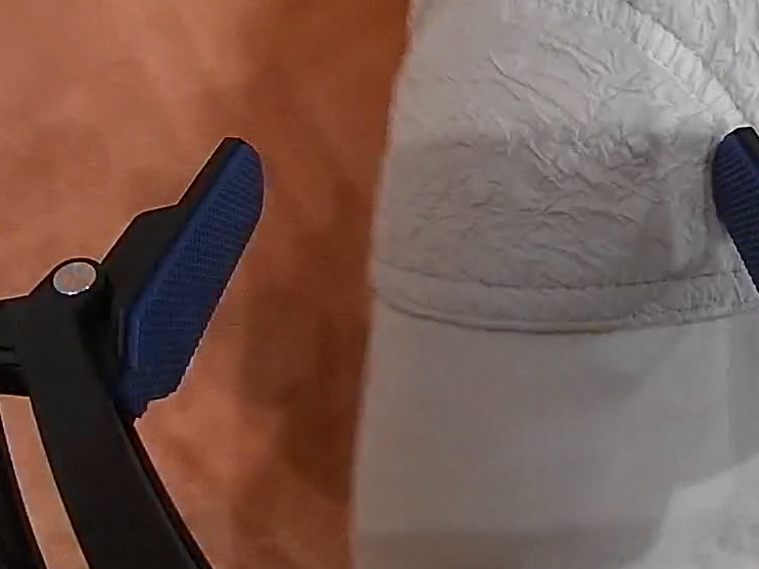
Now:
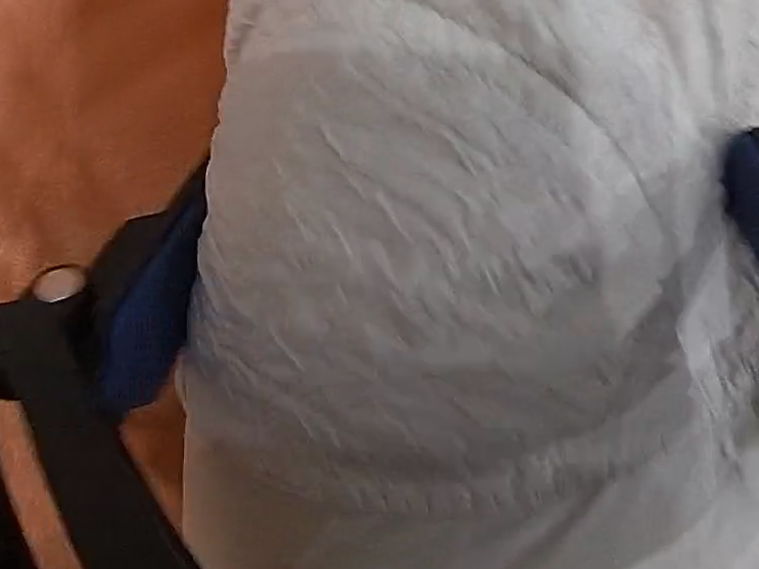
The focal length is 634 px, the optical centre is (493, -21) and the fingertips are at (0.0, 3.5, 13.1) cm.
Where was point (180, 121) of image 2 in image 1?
[379, 78]
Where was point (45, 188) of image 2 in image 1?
[273, 142]
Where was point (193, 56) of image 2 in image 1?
[387, 31]
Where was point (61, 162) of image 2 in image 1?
[286, 120]
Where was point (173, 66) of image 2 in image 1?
[372, 40]
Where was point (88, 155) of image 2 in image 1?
[308, 113]
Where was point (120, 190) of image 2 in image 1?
[331, 137]
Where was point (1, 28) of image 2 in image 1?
[227, 20]
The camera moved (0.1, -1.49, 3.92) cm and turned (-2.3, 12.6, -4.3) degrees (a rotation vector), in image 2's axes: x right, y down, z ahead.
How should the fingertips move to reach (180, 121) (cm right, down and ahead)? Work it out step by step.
Same point in image 1: (379, 78)
Lens distortion: too large to triangulate
Depth ≈ 14.2 cm
Right of the camera ≈ -7.8 cm
Down from the camera ≈ 3.6 cm
From the fingertips = (right, down, depth) - fingertips = (-7.8, 3.6, 14.2) - (0.0, 3.5, 13.1) = (-7.8, 0.1, 1.1) cm
Would closing now pinch that exact spot? no
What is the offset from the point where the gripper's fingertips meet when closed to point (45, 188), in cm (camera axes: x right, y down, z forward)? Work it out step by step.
Same point in image 1: (273, 142)
Lens distortion: too large to triangulate
Depth ≈ 11.4 cm
Right of the camera ≈ -10.4 cm
Down from the camera ≈ 4.9 cm
From the fingertips = (right, down, depth) - fingertips = (-10.4, 4.9, 11.4) - (0.0, 3.5, 13.1) = (-10.4, 1.4, -1.7) cm
Would closing now pinch that exact spot? no
